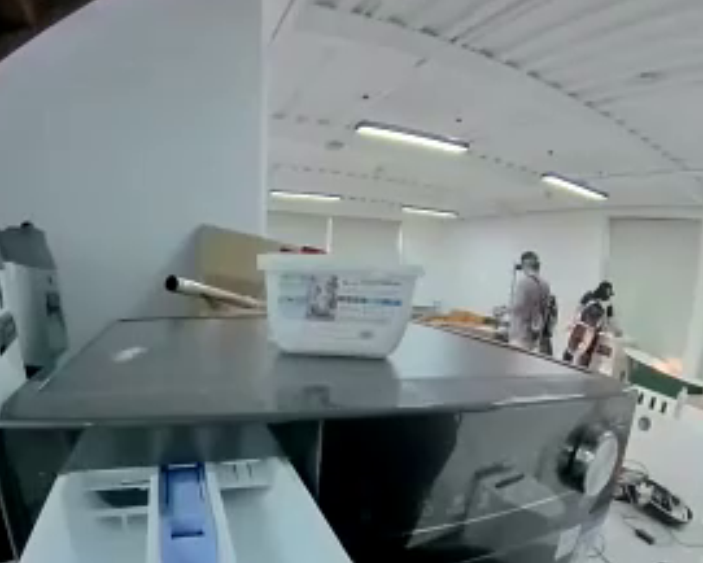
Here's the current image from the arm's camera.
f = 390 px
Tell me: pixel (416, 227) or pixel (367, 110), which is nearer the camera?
Pixel (367, 110).

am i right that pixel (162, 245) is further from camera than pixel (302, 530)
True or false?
True.

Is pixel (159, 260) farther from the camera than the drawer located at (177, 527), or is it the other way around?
Pixel (159, 260).

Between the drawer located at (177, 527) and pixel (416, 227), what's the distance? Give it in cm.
638.1 cm.

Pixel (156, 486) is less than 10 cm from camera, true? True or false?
False.

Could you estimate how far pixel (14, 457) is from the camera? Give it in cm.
15.9 cm.

